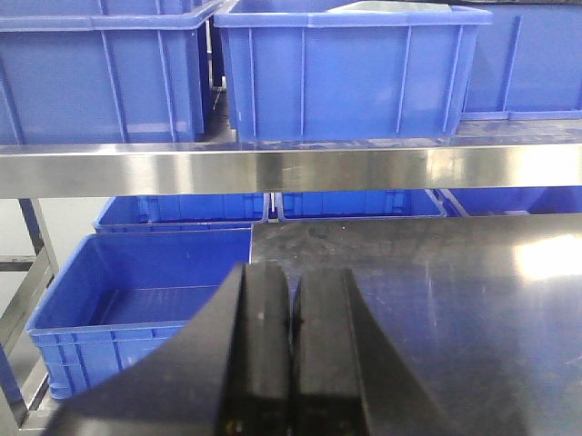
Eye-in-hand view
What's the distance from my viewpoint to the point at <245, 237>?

1086 millimetres.

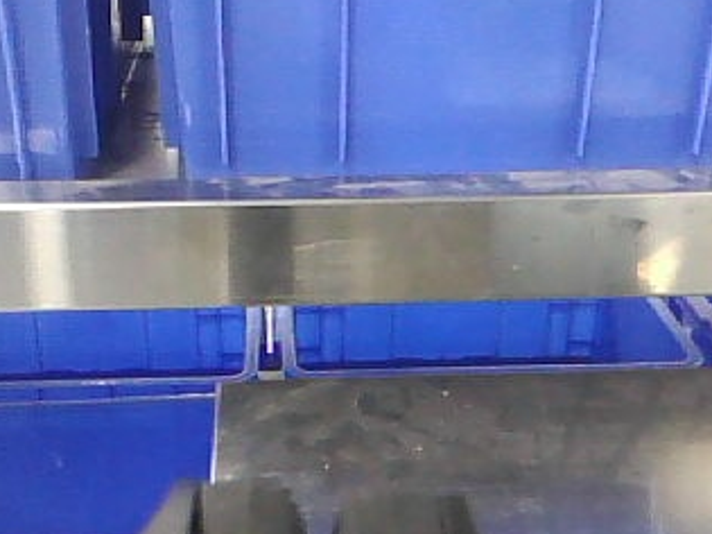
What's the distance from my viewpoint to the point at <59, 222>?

560 millimetres.

